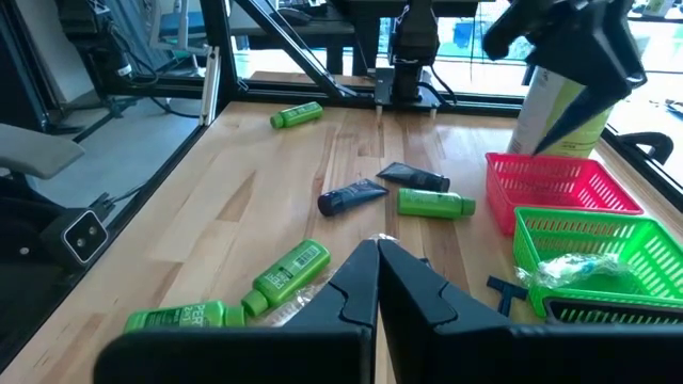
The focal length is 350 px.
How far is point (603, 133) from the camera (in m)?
0.636
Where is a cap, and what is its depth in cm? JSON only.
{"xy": [254, 302], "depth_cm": 31.4}
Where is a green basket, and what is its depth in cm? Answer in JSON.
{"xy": [556, 233], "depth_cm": 38.7}
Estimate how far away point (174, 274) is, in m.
0.360
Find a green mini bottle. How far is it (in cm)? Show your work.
Position in the image: (421, 203)
Edges: (398, 201), (475, 207)
Size in the image = √((475 - 398)² + (207 - 201)²) = 77 px
True size ≈ 9.9 cm
Depth = focal length × true size / size in the image = 350 × 9.9 / 77 = 45.0 cm
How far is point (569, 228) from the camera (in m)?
0.383
